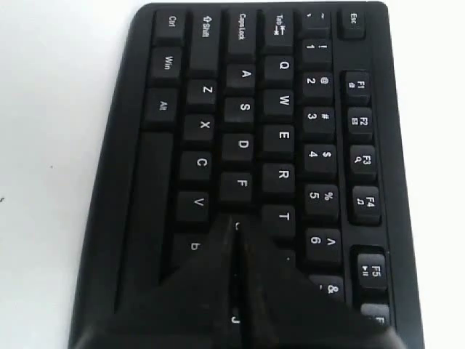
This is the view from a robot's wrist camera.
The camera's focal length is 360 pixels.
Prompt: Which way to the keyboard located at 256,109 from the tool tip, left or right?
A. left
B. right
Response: B

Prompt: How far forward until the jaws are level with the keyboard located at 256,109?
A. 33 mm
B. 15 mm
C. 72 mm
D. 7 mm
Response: C

